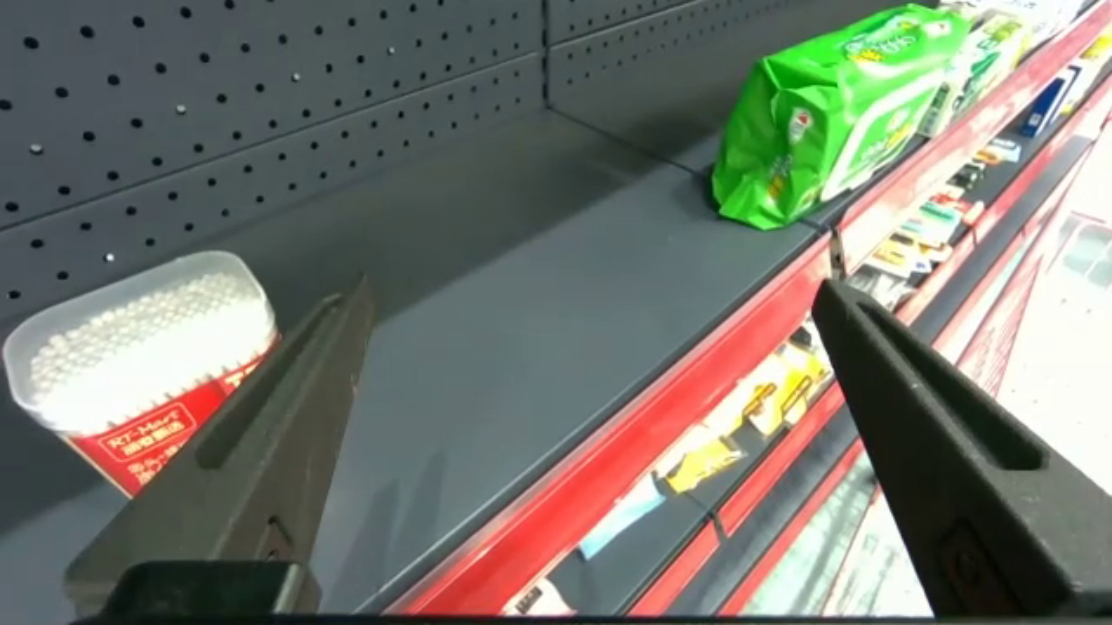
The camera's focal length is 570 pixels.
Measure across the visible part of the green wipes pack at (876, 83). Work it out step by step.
Real size: about 21.3 cm
Edge pixels: (710, 180), (969, 30)
Size in the image = sqrt((969 - 710)^2 + (180 - 30)^2) = 299 px
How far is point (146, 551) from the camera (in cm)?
6.7
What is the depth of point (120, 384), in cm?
21.8
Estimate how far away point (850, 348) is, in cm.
11.2
